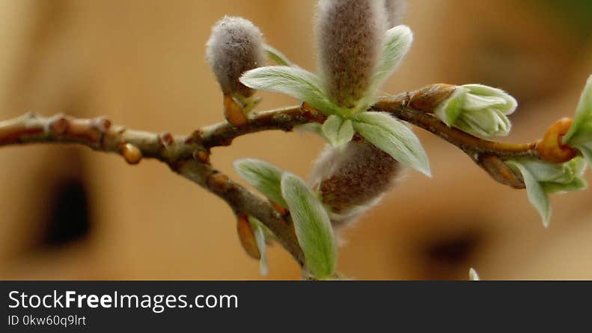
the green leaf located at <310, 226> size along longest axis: 16 millimeters
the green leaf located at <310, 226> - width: 5 millimeters
